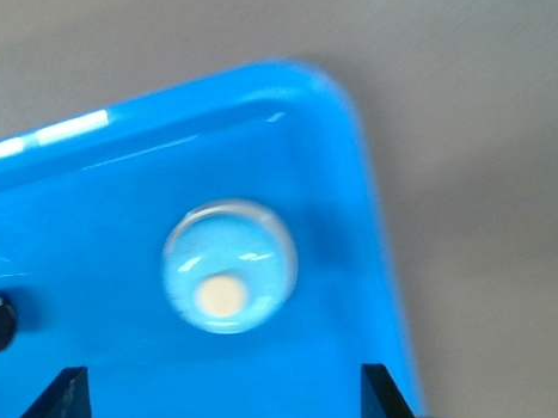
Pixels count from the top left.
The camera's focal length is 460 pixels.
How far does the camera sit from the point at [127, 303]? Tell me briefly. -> In this image, the depth of the point at [127, 303] is roughly 0.252m.
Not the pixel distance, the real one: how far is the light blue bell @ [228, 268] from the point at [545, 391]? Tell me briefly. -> From the light blue bell @ [228, 268] to the point at [545, 391] it is 0.191m.
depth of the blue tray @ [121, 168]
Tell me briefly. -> The distance between the lens and the blue tray @ [121, 168] is 0.230m.
